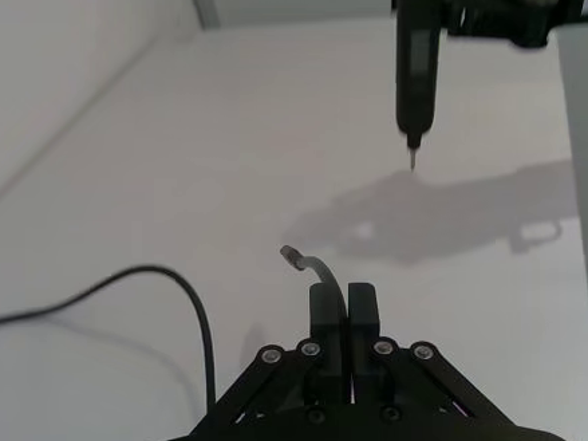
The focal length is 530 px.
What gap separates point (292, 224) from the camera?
0.41 meters

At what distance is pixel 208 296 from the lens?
0.37 metres

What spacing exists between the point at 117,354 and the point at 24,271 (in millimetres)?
135

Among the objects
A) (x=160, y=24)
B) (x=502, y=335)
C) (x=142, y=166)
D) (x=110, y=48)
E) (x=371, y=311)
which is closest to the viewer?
(x=371, y=311)

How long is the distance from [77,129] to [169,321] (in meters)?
0.32

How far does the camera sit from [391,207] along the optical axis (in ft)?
1.31

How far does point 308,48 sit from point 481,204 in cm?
33.3

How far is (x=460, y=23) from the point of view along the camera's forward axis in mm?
302

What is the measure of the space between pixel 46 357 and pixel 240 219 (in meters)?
0.17

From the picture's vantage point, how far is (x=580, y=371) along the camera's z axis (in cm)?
27.3

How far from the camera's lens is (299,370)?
0.14 m

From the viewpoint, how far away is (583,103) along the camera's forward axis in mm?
748

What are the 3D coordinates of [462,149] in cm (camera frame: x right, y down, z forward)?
(14.0, -5.9, 43.4)

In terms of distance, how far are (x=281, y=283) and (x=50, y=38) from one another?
396mm

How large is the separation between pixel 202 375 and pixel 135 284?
0.10 metres

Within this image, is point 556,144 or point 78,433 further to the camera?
point 556,144

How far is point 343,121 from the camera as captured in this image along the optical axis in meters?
0.50

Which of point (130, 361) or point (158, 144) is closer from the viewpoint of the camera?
point (130, 361)

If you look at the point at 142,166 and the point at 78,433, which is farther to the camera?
the point at 142,166

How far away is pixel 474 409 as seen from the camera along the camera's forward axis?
0.12 meters

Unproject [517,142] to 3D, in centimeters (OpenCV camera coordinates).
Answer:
(18.4, -6.4, 42.5)

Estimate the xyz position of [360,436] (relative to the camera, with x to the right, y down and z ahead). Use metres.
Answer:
(0.014, 0.044, 0.105)

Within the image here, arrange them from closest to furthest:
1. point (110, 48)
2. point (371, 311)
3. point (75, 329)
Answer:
point (371, 311)
point (75, 329)
point (110, 48)
